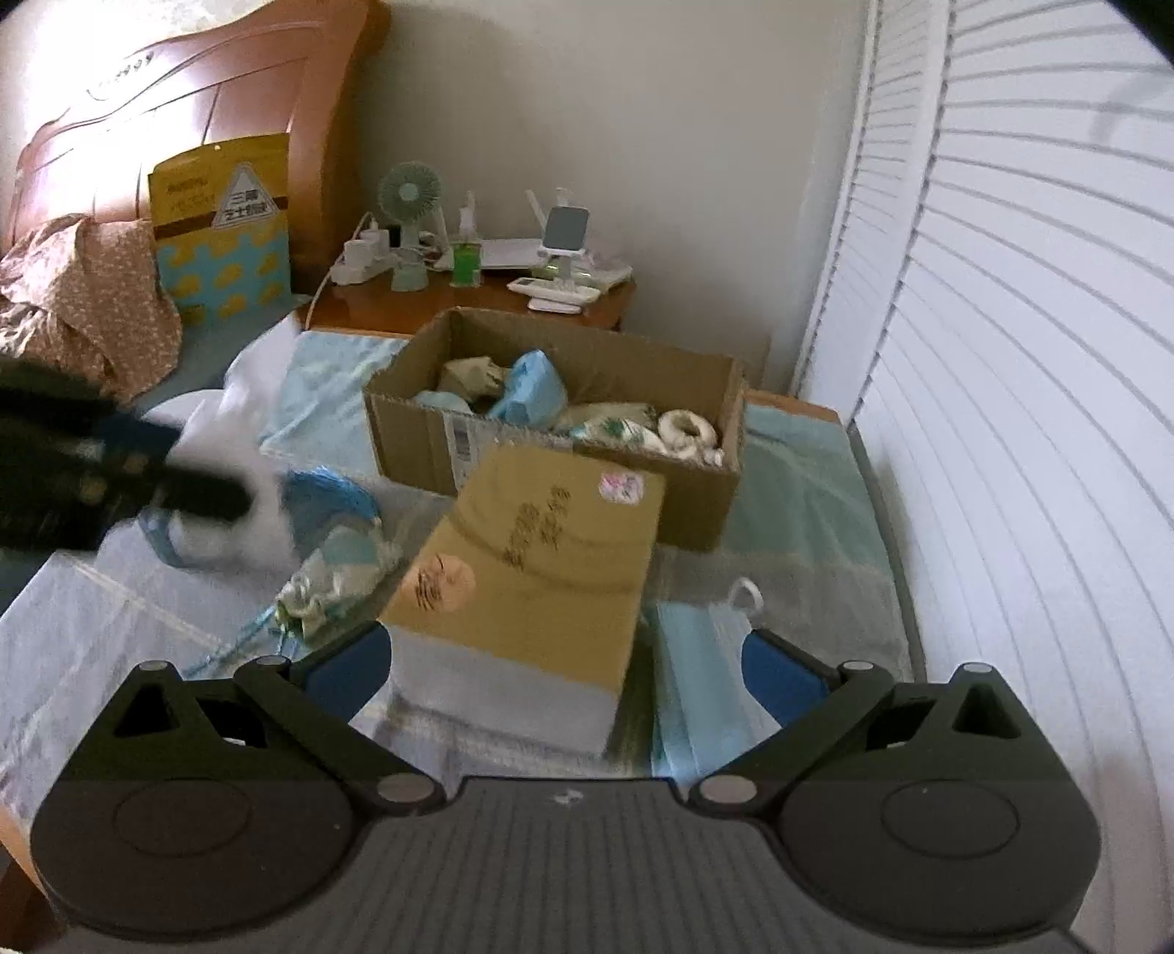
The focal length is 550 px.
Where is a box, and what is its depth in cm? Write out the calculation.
Position in the image: (511, 617)
Endpoints: (414, 562), (636, 618)
Apparent size = sqrt((636 - 414)^2 + (618 - 562)^2) = 229 px
Actual size ≈ 9.2 cm
Depth = focal length * actual size / apparent size = 550 * 9.2 / 229 = 22.1 cm
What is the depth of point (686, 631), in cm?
23.4
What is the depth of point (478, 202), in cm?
91.0
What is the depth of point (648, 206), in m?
0.857
